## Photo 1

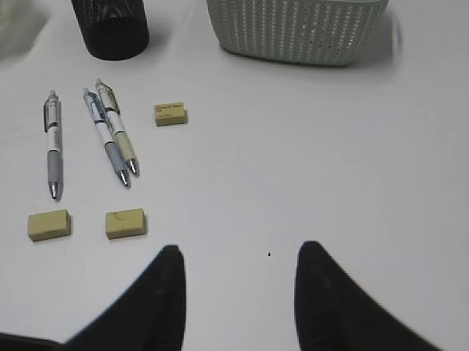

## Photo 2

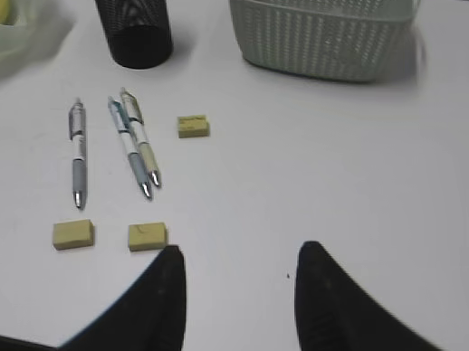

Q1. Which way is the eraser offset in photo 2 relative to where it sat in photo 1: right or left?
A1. right

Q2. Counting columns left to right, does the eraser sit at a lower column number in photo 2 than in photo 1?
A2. no

